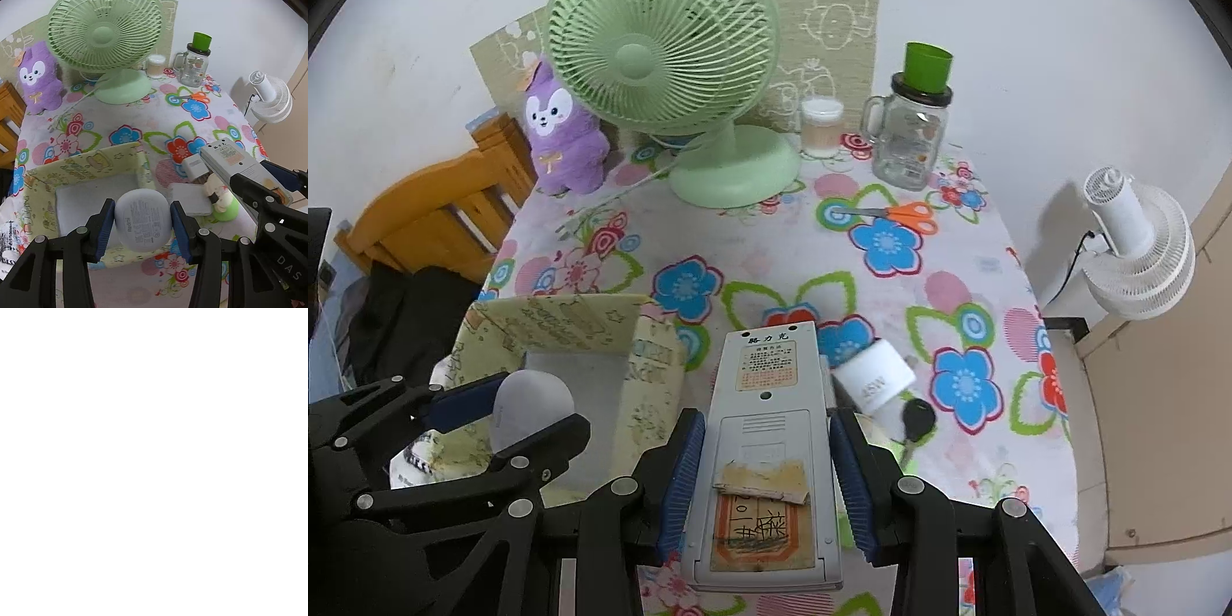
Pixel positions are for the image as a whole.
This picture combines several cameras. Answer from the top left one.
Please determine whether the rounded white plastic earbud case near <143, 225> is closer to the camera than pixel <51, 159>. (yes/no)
Yes
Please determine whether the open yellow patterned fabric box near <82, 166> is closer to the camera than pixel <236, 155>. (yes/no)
No
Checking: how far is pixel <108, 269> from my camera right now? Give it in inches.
7.6 in
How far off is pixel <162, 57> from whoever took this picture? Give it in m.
0.393 m
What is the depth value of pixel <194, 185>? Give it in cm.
25.6 cm
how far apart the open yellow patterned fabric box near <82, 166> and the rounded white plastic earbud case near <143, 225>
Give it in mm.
146 mm
